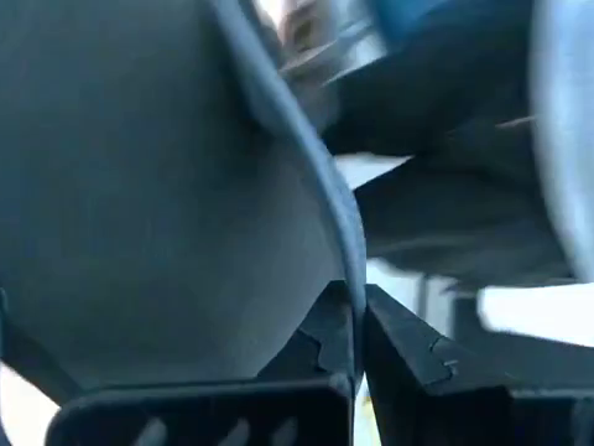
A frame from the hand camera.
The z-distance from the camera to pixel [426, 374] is 0.06 meters.
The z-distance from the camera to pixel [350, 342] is 0.07 meters.
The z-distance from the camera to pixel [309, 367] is 0.06 meters.
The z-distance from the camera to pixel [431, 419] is 0.06 meters.
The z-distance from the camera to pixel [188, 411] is 0.04 meters.
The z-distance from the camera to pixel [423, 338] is 0.07 meters.
